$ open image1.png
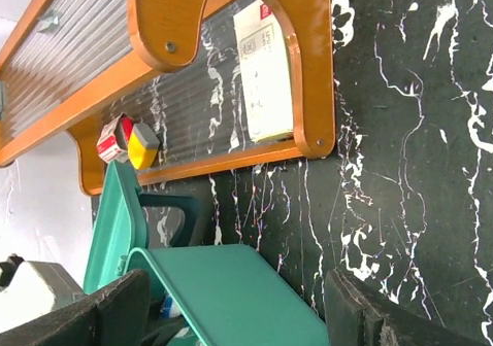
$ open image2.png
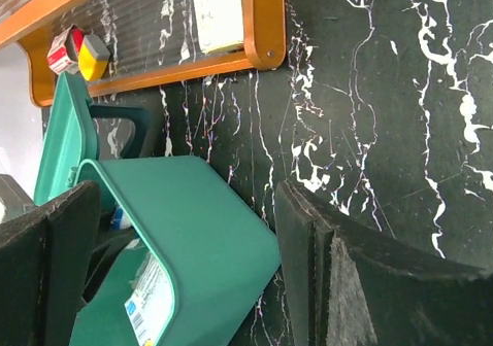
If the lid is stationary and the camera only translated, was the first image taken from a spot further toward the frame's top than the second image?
yes

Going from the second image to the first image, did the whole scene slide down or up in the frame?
down

